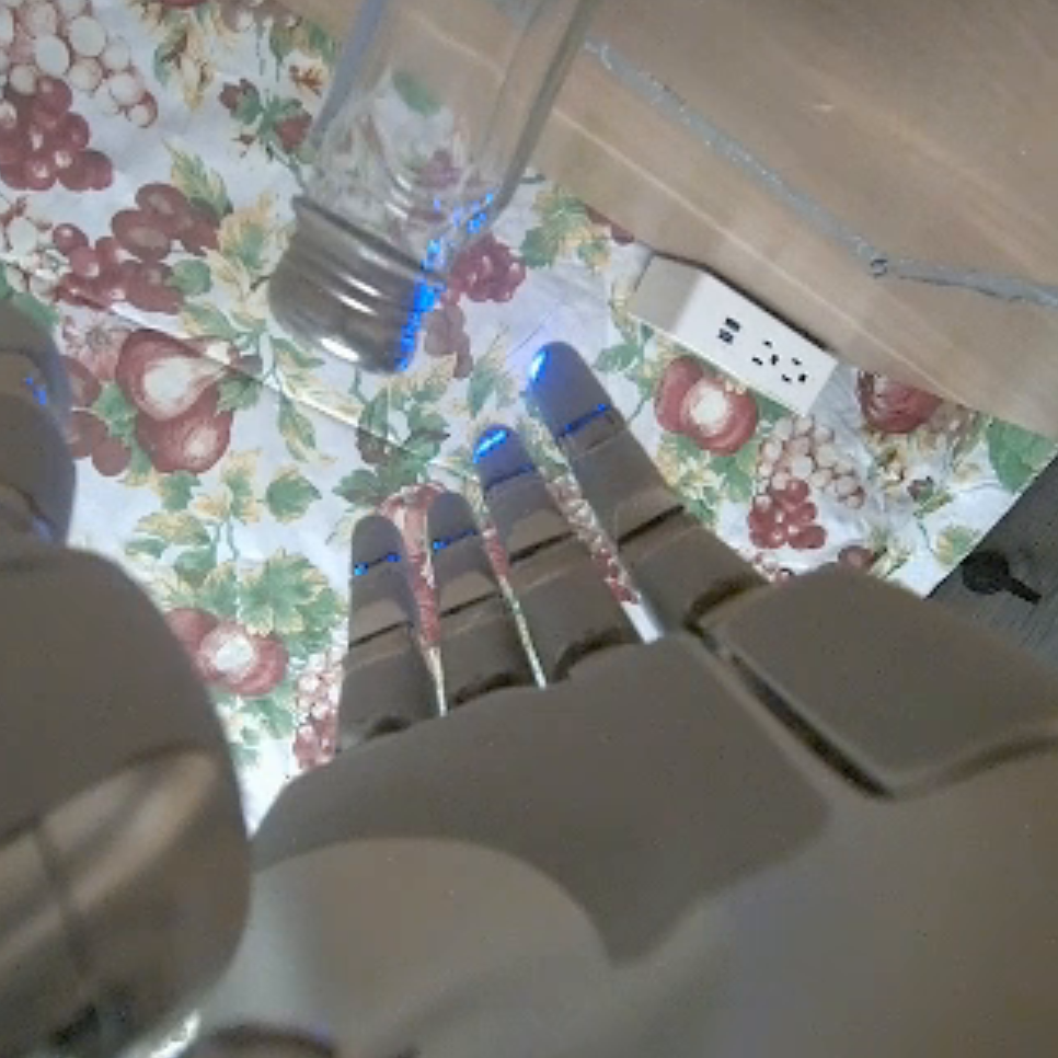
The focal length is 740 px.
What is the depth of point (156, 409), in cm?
47.7
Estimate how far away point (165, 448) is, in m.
0.49
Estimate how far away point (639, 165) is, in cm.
33.1
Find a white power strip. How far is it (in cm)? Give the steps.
Position in the image: (688, 303)
Edge pixels: (646, 278), (822, 387)
Apparent span = √((822 - 646)² + (387 - 278)²) = 207 px
Real span ≈ 14.7 cm
Distance from the camera = focal length × real span / apparent span = 740 × 14.7 / 207 = 52.6 cm
